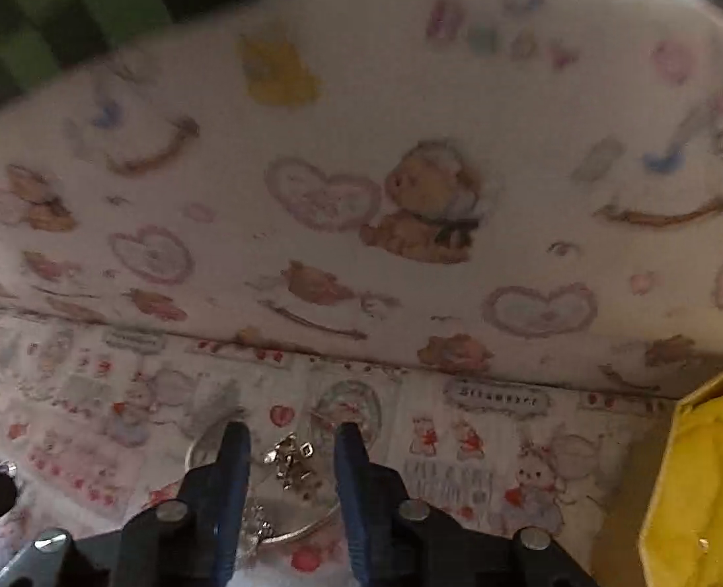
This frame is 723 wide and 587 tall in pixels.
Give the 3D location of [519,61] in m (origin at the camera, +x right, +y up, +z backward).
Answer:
(0.030, 0.042, -0.061)

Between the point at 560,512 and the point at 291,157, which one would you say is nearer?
the point at 291,157

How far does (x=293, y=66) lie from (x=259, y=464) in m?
0.135

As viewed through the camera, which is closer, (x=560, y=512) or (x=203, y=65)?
(x=203, y=65)

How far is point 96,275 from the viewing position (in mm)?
147

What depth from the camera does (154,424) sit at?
0.154 metres

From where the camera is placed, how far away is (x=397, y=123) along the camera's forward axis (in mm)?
77

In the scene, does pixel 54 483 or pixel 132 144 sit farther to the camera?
pixel 54 483

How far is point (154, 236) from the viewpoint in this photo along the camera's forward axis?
0.398 ft

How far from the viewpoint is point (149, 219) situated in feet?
0.375

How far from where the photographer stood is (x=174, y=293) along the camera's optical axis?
151mm

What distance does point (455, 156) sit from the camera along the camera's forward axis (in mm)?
81

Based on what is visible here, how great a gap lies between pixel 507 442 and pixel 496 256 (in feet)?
0.252

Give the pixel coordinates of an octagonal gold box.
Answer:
[625,517]

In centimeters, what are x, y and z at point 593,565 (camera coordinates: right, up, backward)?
(9.0, -9.3, -10.5)

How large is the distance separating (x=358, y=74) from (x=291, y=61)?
13 mm

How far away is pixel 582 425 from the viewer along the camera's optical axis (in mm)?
138

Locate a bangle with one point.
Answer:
(295,528)

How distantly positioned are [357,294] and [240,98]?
0.071m
